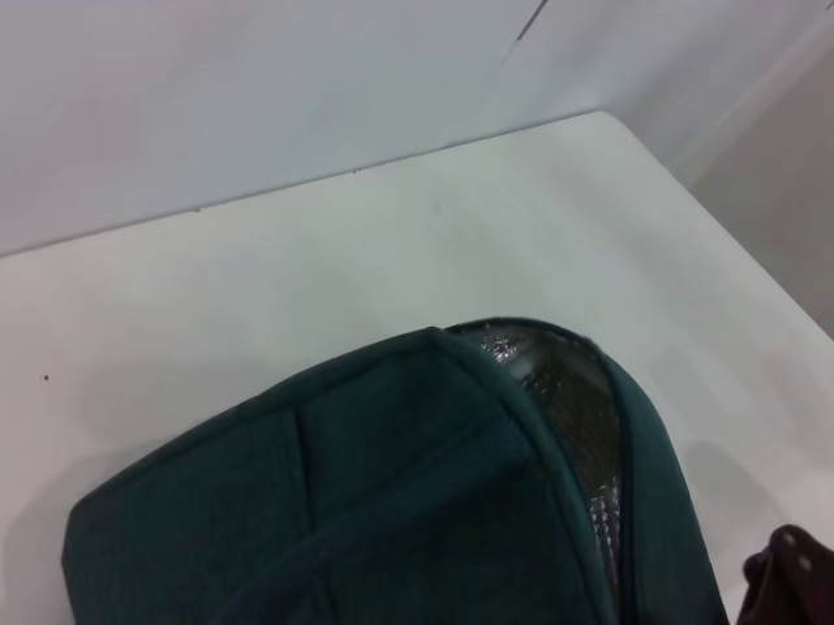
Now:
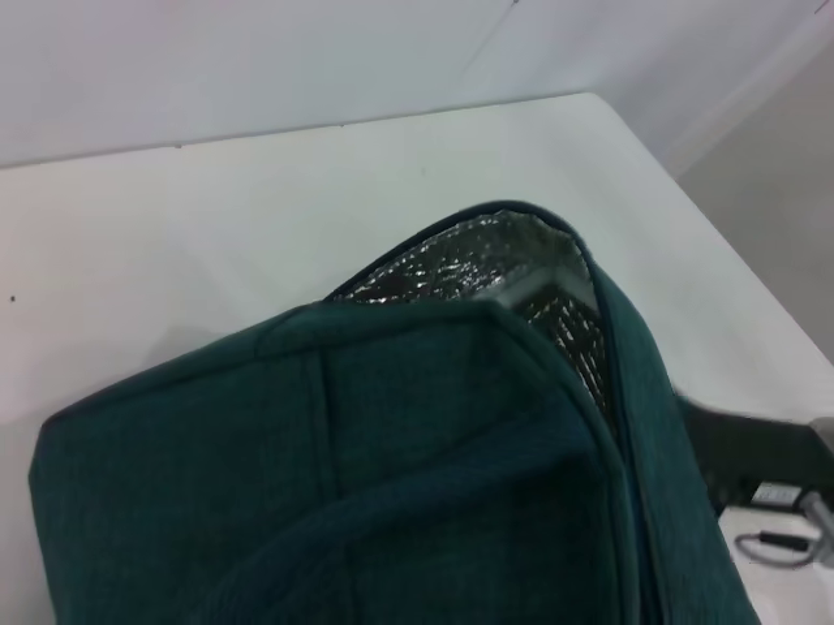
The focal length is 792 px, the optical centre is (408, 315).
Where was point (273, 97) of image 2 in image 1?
[283, 155]
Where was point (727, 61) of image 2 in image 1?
[739, 65]
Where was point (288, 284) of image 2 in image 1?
[308, 337]
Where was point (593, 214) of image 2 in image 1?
[608, 236]
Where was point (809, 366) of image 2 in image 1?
out of view
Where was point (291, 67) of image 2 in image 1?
[299, 127]
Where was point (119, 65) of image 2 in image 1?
[134, 147]
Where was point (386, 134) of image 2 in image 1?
[397, 176]
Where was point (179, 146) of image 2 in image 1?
[196, 210]
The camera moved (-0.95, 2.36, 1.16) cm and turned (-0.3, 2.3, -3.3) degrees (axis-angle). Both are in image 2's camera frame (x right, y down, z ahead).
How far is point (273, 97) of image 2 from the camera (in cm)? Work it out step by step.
Match in image 1: (283, 155)
Lens distortion: small
With the camera's turn undone = (283, 155) rotated by (0.3, -2.3, 3.3) degrees = (260, 142)
Parallax in y = 142 − 97 = 45 px
Pixels from centre = 142 − 315 = -173 px
Depth = (focal length × move down − pixels from centre × move ahead) / parallax = (792 × 2.36 − (-173) × 1.16) / 45 = (1869.12 − (-200.68)) / 45 = 2069.8 / 45 = 46.0 cm
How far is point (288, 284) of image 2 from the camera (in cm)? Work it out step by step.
Match in image 1: (308, 337)
Lens distortion: small
With the camera's turn undone = (308, 337) rotated by (0.3, -2.3, 3.3) degrees = (275, 326)
Parallax in y = 326 − 284 = 42 px
Pixels from centre = 326 − 315 = 11 px
Depth = (focal length × move down − pixels from centre × move ahead) / parallax = (792 × 2.36 − 11 × 1.16) / 42 = (1869.12 − 12.76) / 42 = 1856.36 / 42 = 44.2 cm
